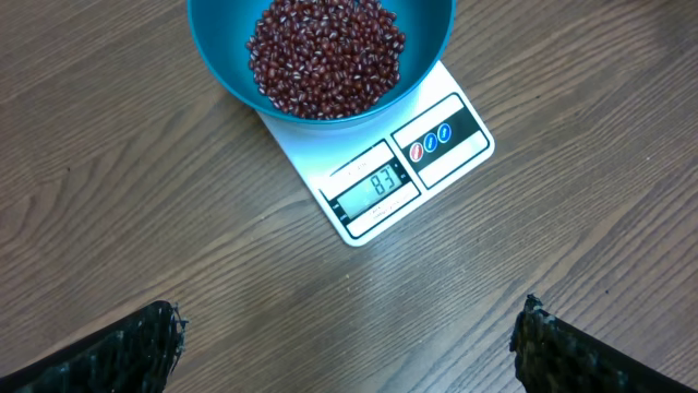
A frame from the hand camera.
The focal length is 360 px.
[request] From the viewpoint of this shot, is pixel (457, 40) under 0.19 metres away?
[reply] No.
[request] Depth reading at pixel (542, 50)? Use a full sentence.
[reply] Pixel (542, 50) has a depth from the camera of 0.325 metres.
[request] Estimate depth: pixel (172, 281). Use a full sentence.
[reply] The distance between the lens and pixel (172, 281) is 0.295 metres.
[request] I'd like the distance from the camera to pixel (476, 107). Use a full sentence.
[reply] Relative to the camera, pixel (476, 107) sits at a depth of 0.317 metres.
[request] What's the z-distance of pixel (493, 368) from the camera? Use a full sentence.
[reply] From the viewpoint of this photo, pixel (493, 368) is 0.290 metres away.
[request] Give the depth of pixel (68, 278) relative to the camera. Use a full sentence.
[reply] In camera coordinates, pixel (68, 278) has a depth of 0.294 metres.
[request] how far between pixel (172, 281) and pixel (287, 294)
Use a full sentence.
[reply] Between pixel (172, 281) and pixel (287, 294), the distance is 0.097 metres.
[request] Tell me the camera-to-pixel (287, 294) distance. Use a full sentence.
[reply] In this image, the depth of pixel (287, 294) is roughly 0.295 metres.
